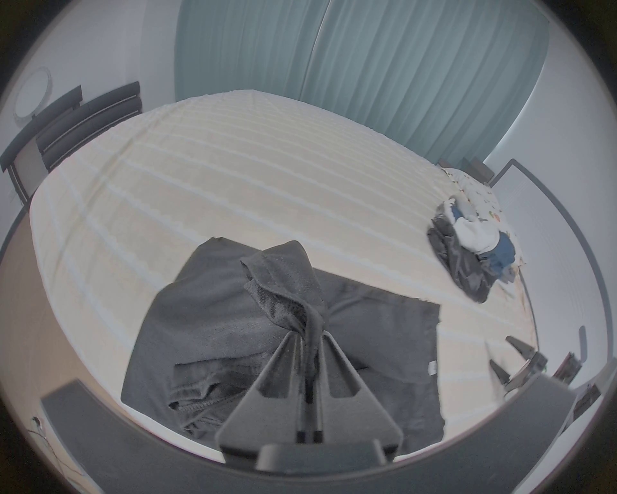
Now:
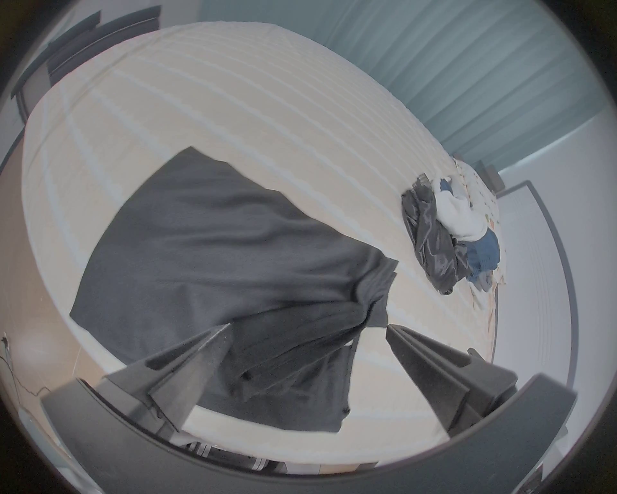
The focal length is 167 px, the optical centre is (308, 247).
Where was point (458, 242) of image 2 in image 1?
[480, 256]
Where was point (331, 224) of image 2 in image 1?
[395, 286]
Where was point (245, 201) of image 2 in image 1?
[341, 295]
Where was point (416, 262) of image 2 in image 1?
[455, 287]
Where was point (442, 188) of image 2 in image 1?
[456, 216]
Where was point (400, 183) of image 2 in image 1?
[422, 224]
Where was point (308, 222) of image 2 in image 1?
[387, 295]
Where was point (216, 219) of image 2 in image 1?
[329, 319]
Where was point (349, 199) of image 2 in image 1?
[397, 259]
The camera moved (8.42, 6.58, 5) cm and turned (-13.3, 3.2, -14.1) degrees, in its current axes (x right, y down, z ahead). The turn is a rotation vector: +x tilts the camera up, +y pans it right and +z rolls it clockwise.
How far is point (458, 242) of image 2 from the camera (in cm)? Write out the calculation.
In image 1: (480, 256)
Lens distortion: too large to triangulate
Estimated depth ≈ 27.6 cm
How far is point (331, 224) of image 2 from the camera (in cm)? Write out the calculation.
In image 1: (395, 286)
Lens distortion: too large to triangulate
Estimated depth ≈ 21.8 cm
